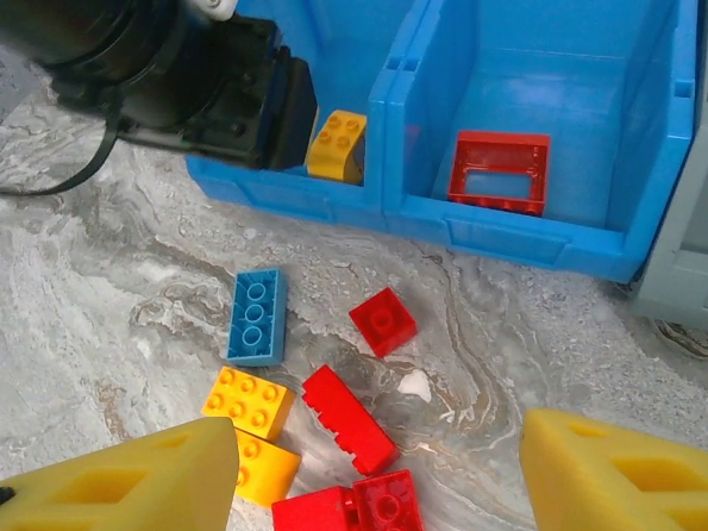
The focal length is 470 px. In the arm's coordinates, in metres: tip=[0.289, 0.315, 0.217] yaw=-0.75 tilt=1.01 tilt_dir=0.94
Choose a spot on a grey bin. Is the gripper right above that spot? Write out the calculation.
Grey bin: pixel (693, 285)
Where the gripper would land: (445, 504)
Gap right in the picture ≈ 0.139 m
Gap up in the picture ≈ 0.091 m
Picture right, in the arm's axes = (cos(yaw), sin(yaw)) = (cos(-0.75), sin(-0.75)) = (0.732, -0.682)
Picture up, in the arm's axes = (-sin(yaw), cos(yaw)) = (0.682, 0.732)
Move = gap right · picture right + gap up · picture up = 0.139 · (0.732, -0.682) + 0.091 · (0.682, 0.732) = (0.164, -0.028) m
New position = tip + move = (0.289, 0.315) + (0.164, -0.028) = (0.453, 0.287) m
Distance to move = √(0.164² + (-0.028)²) = 0.166 m
Lined up (within 0.02 m)? 0.166 ≥ 0.02, so no
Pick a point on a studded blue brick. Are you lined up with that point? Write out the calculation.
Studded blue brick: pixel (258, 311)
Where the gripper would land: (445, 504)
Gap right in the picture ≈ -0.115 m
Gap up in the picture ≈ 0.120 m
Picture right, in the arm's axes = (cos(yaw), sin(yaw)) = (cos(-0.75), sin(-0.75)) = (0.732, -0.682)
Picture up, in the arm's axes = (-sin(yaw), cos(yaw)) = (0.682, 0.732)
Move = gap right · picture right + gap up · picture up = -0.115 · (0.732, -0.682) + 0.120 · (0.682, 0.732) = (-0.002, 0.166) m
New position = tip + move = (0.289, 0.315) + (-0.002, 0.166) = (0.287, 0.481) m
Distance to move = √((-0.002)² + 0.166²) = 0.166 m
Lined up (within 0.02 m)? 0.166 ≥ 0.02, so no
